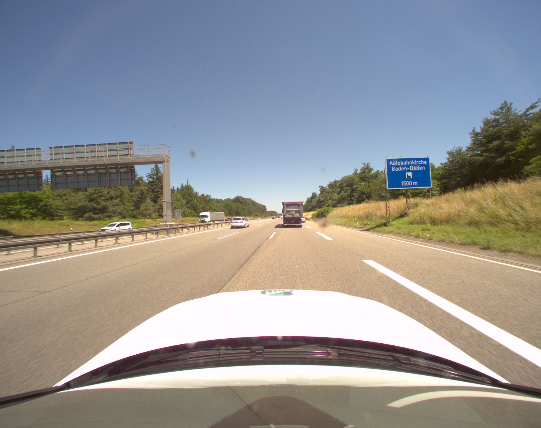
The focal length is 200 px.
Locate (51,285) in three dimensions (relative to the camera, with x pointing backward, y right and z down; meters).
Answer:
(-4.77, -5.26, 1.70)

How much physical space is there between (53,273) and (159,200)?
78.2 meters

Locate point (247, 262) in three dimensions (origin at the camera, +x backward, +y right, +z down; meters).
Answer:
(-6.73, -0.91, 1.63)

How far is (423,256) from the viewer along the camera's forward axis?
286 inches

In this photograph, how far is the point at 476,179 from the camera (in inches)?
1438

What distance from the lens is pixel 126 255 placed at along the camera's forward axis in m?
8.60

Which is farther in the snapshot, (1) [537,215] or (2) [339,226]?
(2) [339,226]

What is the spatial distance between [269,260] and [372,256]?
3.71 meters

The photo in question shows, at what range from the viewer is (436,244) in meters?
9.73

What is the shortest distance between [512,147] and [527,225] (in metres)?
28.4

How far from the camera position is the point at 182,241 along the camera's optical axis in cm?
1346

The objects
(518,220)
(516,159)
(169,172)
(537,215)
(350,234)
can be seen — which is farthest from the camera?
(516,159)

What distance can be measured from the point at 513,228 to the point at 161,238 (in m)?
20.5

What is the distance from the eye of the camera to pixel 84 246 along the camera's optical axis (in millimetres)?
12016

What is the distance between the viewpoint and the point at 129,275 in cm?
554

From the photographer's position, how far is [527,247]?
22.8 feet

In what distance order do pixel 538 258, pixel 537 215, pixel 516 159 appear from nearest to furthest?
pixel 538 258 → pixel 537 215 → pixel 516 159

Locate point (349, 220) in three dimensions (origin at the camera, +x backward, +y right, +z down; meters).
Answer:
(-29.71, 11.00, 1.11)

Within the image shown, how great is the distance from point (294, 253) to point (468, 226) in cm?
1008

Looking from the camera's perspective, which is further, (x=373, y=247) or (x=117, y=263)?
(x=373, y=247)

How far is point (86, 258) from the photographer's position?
27.0 feet

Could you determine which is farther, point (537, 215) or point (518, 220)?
point (518, 220)

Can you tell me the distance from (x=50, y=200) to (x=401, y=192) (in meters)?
66.8
